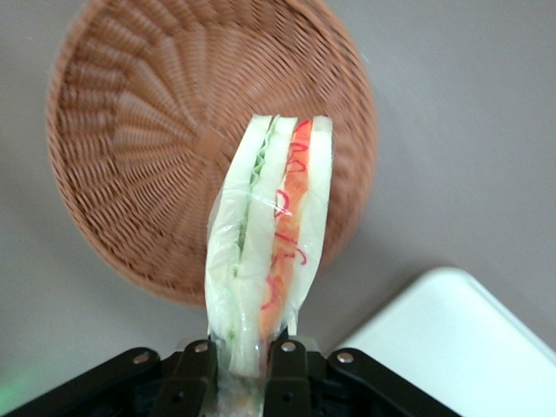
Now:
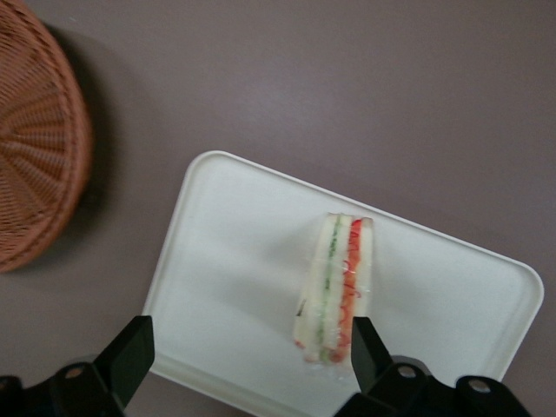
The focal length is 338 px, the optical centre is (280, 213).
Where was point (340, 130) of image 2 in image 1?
out of view
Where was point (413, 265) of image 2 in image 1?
out of view
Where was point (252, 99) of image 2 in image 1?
[528, 233]
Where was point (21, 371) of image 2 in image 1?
hidden
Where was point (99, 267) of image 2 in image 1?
hidden
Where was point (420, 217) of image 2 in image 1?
out of view
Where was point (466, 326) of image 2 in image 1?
out of view
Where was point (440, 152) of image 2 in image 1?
out of view
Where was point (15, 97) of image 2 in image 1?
hidden
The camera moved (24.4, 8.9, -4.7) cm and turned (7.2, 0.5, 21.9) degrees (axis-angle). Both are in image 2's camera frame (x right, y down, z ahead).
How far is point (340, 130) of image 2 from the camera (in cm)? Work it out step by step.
Match in image 1: out of view, so can't triangulate
Depth by eye ≈ 33.9 cm
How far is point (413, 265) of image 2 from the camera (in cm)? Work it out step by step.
Match in image 1: out of view, so can't triangulate
Depth by eye ≈ 34.4 cm
